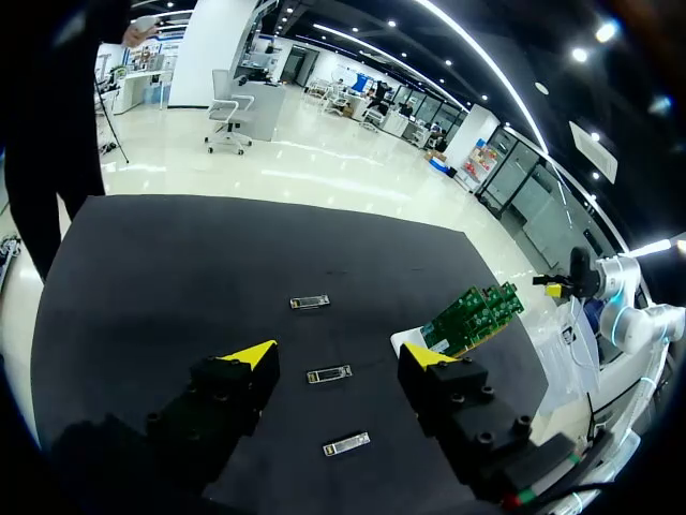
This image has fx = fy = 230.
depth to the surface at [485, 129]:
4.52 m
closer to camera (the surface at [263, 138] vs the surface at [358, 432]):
the surface at [358, 432]
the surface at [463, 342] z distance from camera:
0.26 m
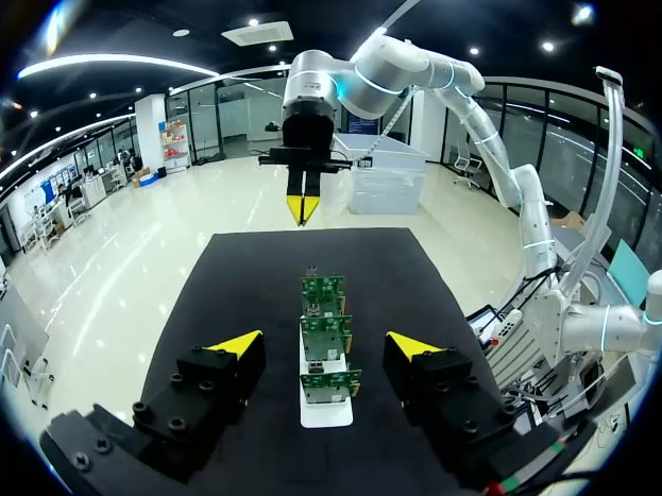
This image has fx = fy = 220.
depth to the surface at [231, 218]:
2.49 m
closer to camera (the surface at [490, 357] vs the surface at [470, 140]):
the surface at [490, 357]
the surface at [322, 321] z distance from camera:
0.27 m
